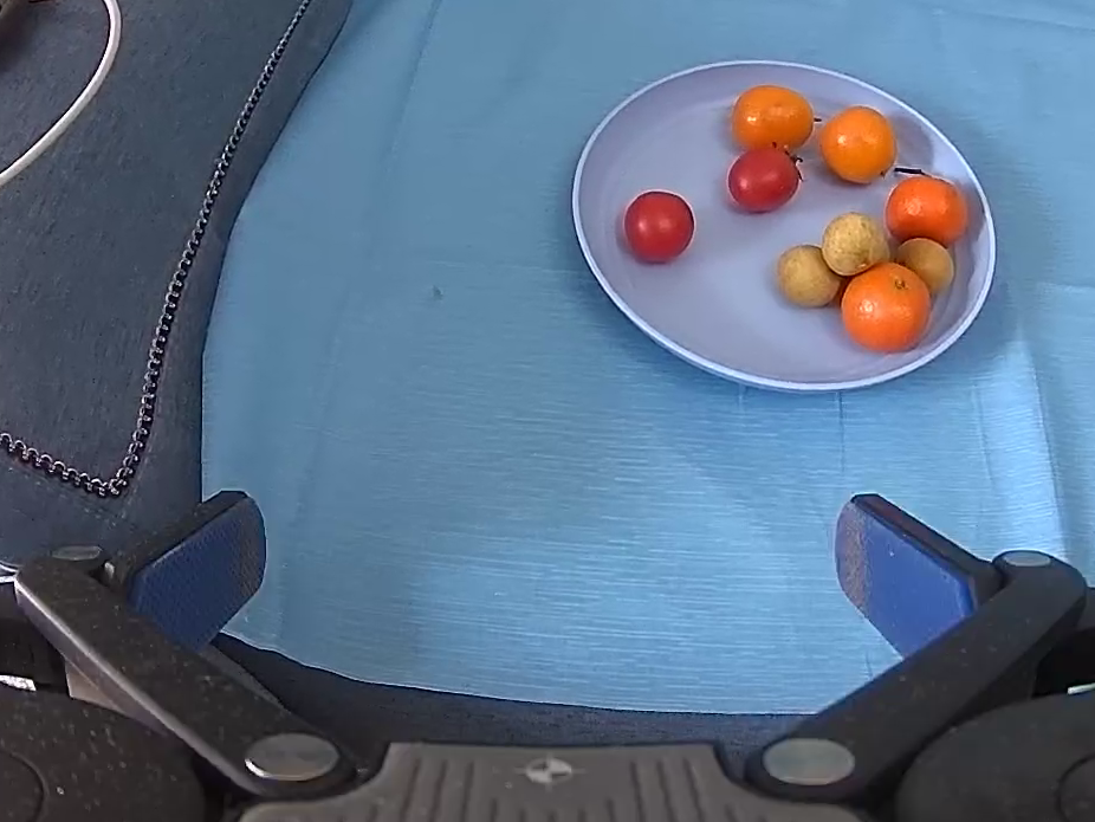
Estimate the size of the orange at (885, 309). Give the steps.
Actual span ≈ 3.7 cm
Edges: (885, 264), (885, 353)
Span in the image = 353 − 264 = 89 px
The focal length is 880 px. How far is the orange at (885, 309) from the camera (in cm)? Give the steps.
Depth = focal length × actual span ÷ span in the image = 880 × 3.7 ÷ 89 = 36.6 cm
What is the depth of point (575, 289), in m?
0.388
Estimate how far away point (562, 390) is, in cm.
36.0
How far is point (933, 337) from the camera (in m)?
0.349
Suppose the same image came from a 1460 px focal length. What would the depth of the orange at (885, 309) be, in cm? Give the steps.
Depth = focal length × actual span ÷ span in the image = 1460 × 3.7 ÷ 89 = 60.7 cm
